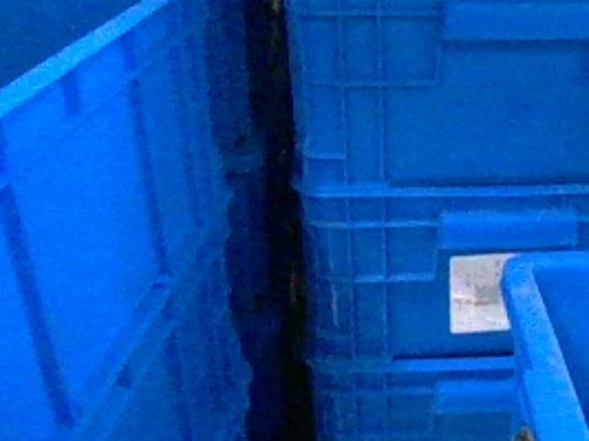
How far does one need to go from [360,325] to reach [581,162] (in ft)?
0.694

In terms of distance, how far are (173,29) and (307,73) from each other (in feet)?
0.365

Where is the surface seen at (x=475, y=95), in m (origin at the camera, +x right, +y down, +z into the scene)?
(0.126, -0.087, 0.623)

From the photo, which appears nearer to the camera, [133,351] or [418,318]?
[133,351]

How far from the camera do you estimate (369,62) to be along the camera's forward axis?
61.7 cm

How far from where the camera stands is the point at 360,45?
0.612 meters

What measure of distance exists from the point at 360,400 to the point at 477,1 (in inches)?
13.10

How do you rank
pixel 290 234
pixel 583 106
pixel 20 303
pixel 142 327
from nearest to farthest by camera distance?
pixel 20 303 → pixel 142 327 → pixel 583 106 → pixel 290 234

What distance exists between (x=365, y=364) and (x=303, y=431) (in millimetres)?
167

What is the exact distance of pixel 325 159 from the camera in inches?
25.45

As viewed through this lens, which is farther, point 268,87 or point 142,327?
point 268,87

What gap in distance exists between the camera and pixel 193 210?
0.595 meters

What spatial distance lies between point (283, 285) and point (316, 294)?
93 millimetres

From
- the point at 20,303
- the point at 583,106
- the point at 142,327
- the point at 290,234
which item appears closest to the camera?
the point at 20,303

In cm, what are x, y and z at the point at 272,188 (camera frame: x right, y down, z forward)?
(-1.6, -2.5, 75.6)

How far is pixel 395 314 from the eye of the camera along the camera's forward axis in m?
0.699

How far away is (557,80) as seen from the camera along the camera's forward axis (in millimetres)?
615

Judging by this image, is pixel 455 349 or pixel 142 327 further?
pixel 455 349

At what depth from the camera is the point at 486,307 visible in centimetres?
69.1

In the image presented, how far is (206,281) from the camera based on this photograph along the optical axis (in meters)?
0.622

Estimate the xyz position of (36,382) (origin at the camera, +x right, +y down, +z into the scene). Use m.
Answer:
(-0.106, 0.069, 0.398)

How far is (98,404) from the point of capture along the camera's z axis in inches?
17.79
